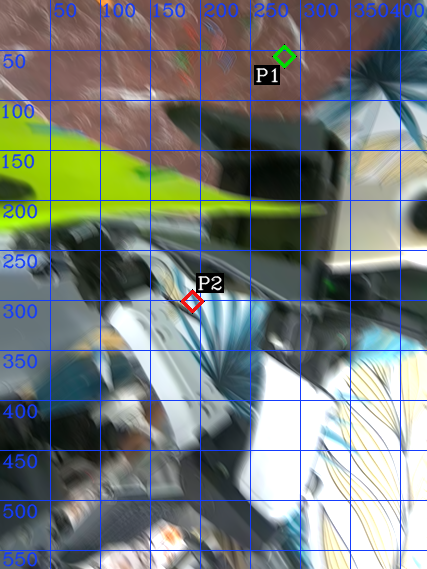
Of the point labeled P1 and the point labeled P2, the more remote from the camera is the point labeled P2.
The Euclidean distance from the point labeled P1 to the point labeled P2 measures 57 cm.
